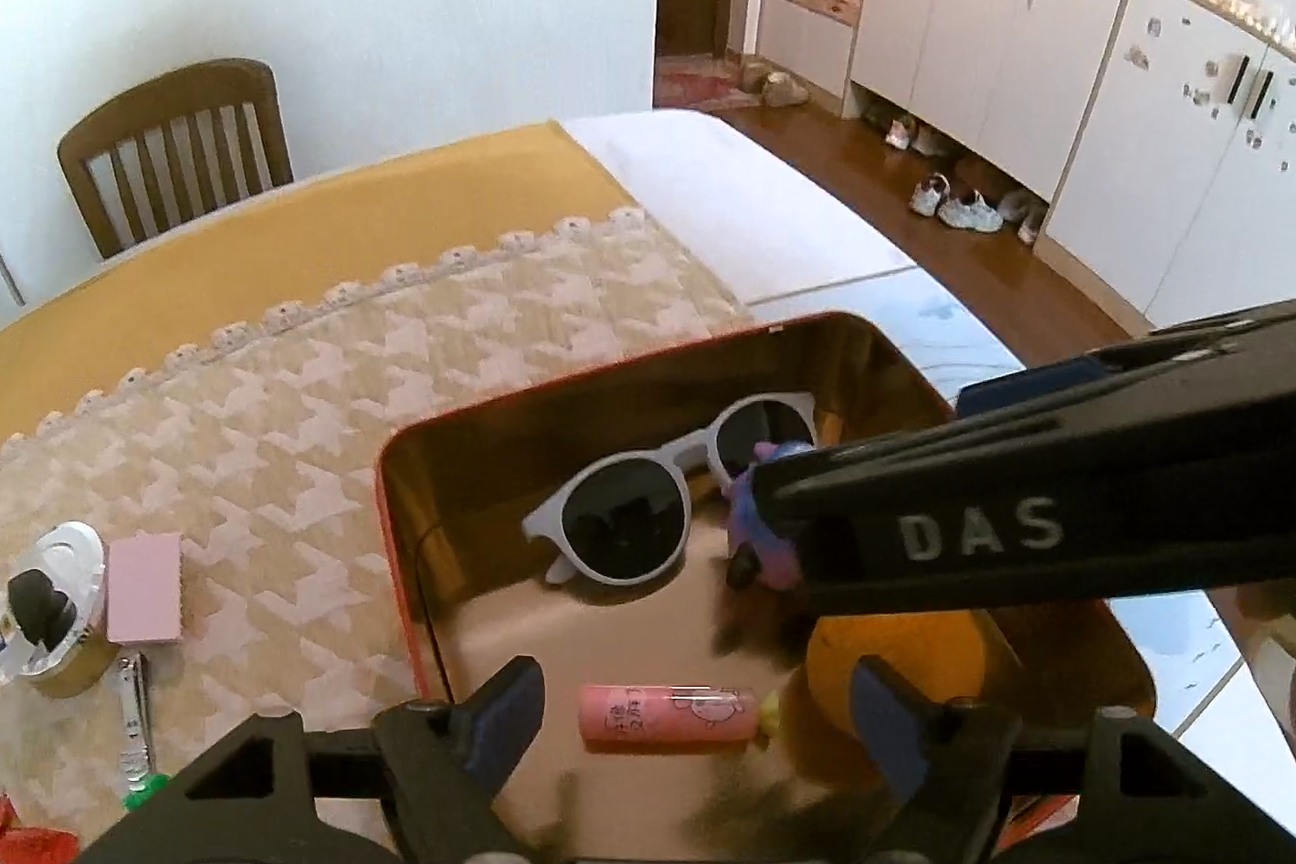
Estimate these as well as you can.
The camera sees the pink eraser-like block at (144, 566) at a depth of 0.202 m.
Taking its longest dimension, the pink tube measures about 0.052 m.
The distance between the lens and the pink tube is 0.191 m.
